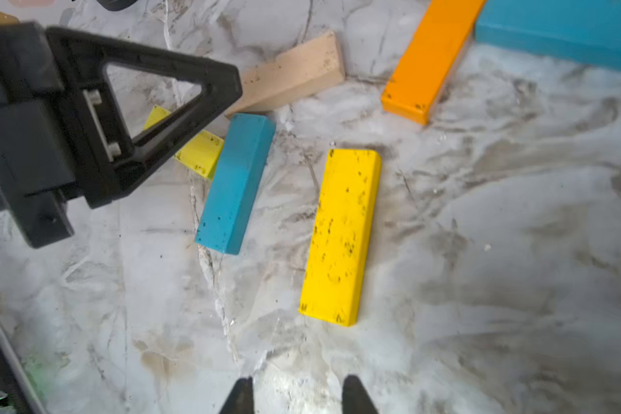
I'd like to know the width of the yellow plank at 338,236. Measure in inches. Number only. 1.3
